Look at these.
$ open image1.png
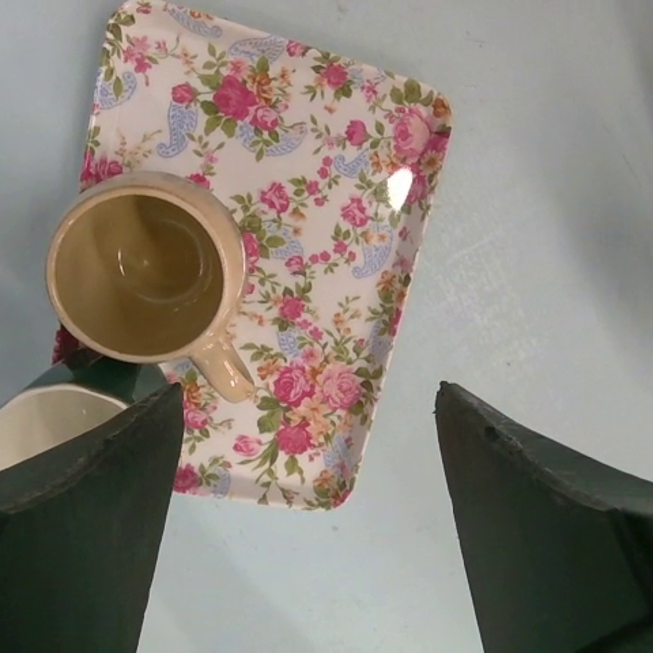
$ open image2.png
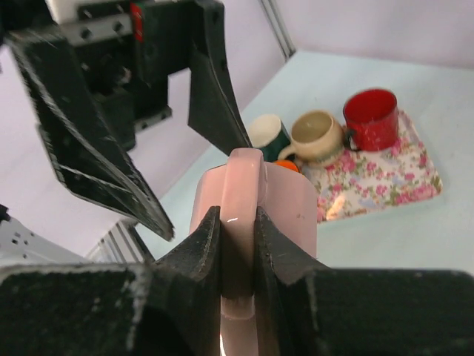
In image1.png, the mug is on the left.
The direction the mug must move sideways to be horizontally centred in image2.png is left.
